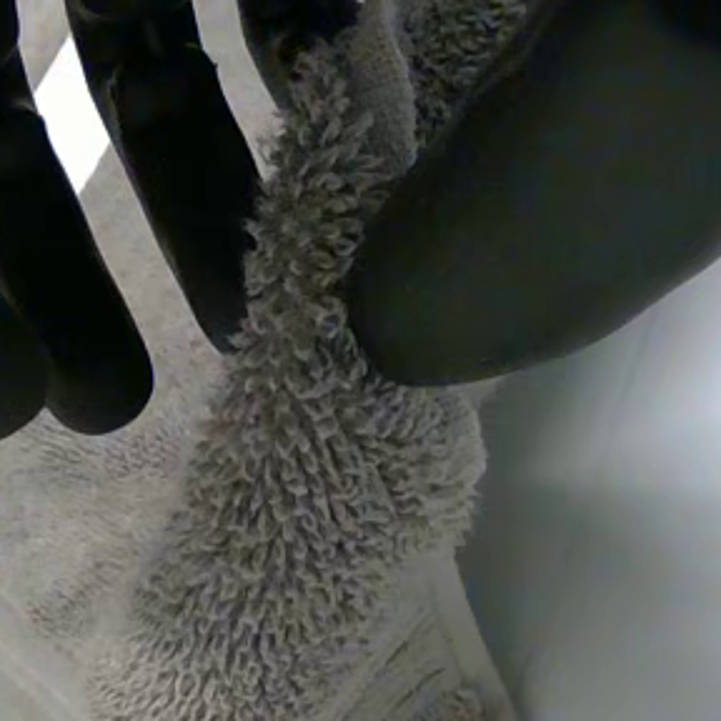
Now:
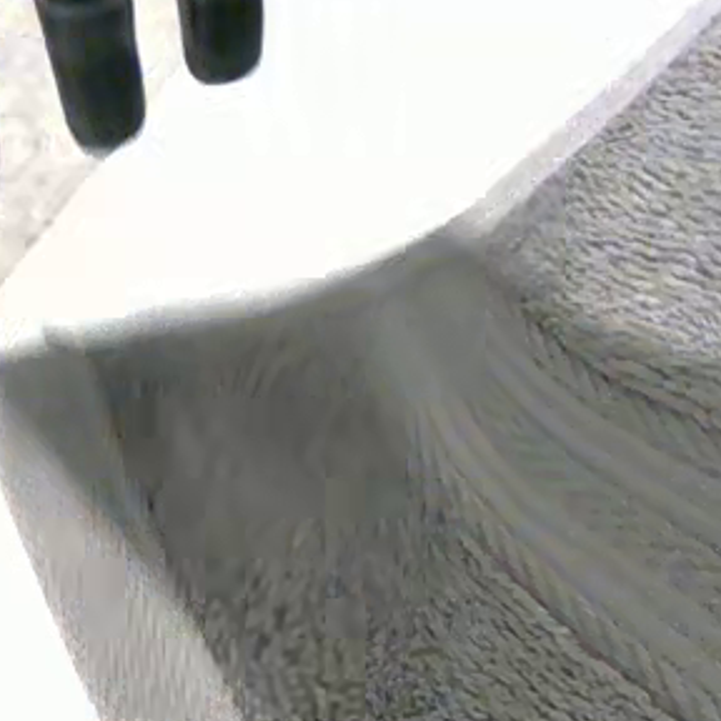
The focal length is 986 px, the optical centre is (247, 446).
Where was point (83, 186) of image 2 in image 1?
out of view
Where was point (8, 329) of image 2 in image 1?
out of view
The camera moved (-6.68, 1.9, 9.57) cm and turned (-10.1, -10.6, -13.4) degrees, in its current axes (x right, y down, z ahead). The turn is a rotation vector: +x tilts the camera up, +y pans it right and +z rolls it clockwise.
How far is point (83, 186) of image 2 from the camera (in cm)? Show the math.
In image 1: out of view, so can't triangulate
Estimated depth ≈ 54.2 cm
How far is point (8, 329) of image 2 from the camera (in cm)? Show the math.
In image 1: out of view, so can't triangulate
Estimated depth ≈ 48.9 cm
